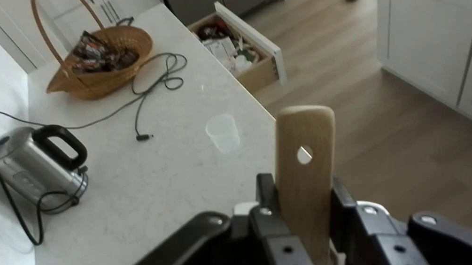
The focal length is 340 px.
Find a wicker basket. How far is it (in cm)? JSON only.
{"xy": [89, 86], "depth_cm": 104.7}
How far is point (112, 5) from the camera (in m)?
2.488
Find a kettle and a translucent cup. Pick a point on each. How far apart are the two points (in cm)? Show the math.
Kettle: pixel (41, 172), depth ≈ 75.9 cm
Translucent cup: pixel (221, 127), depth ≈ 80.1 cm
Offset across the image ≈ 40.7 cm
Depth offset = 80.1 − 75.9 = 4.2 cm
Distance = √(offset across the image² + depth offset²) = √(40.7² + 4.2²) = 40.9 cm
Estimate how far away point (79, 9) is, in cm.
242.4
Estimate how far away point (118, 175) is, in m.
0.852
